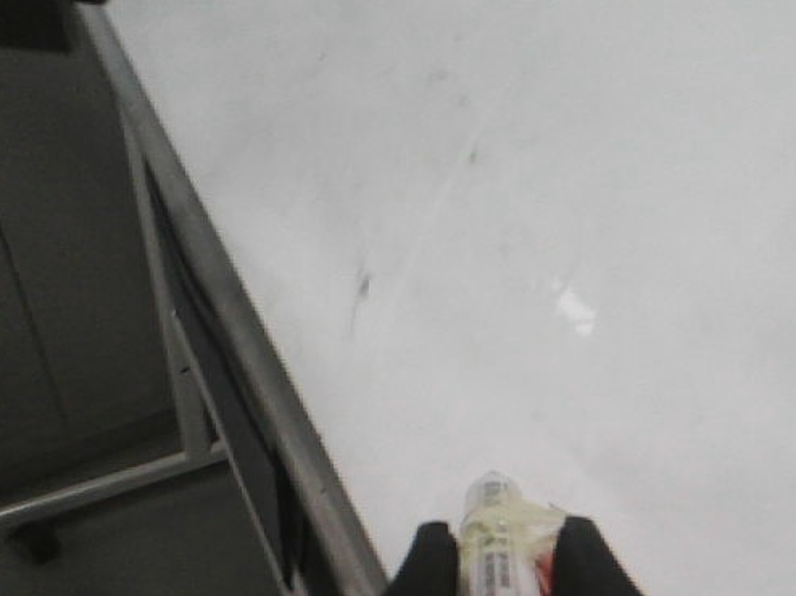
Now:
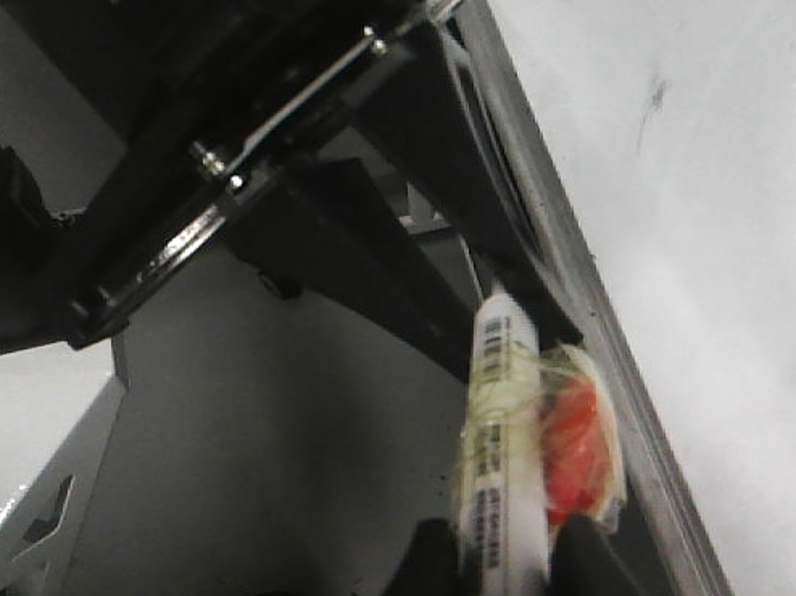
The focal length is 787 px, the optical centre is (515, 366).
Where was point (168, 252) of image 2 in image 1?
moved
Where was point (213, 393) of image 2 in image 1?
out of view
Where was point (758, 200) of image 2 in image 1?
[454, 363]
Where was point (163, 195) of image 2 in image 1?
moved
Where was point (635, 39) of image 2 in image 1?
[342, 243]
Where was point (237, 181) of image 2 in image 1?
out of view
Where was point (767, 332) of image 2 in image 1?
[475, 478]
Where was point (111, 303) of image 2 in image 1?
moved
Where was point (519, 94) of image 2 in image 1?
[245, 299]
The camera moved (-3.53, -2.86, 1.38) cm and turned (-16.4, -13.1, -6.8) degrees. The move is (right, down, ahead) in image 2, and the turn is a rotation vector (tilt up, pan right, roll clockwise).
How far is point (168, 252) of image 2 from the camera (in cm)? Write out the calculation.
In image 1: it moved, so can't triangulate
Estimated depth ≈ 16.9 cm
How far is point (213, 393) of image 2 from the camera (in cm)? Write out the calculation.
In image 1: out of view, so can't triangulate
Estimated depth ≈ 125.2 cm
